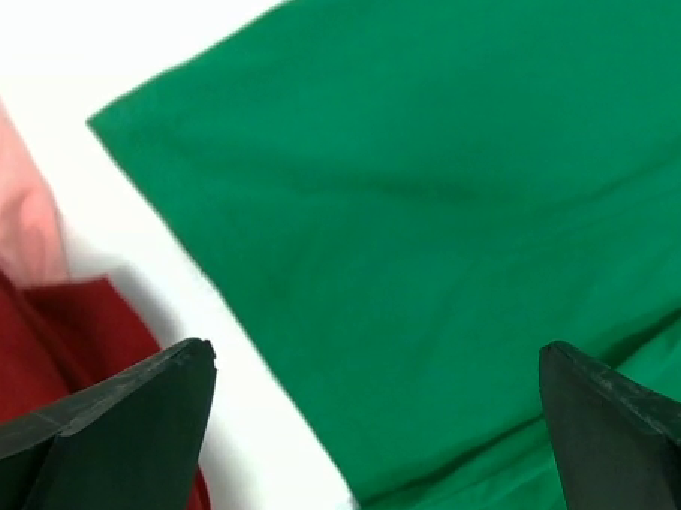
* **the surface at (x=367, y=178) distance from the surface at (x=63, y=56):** 139 mm.
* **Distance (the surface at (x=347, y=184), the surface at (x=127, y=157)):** 96 mm.
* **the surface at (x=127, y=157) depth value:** 264 mm.
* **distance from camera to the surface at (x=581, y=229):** 246 mm.
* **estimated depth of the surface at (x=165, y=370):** 119 mm.
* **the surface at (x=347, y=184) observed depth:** 254 mm.
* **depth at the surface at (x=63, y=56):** 264 mm.
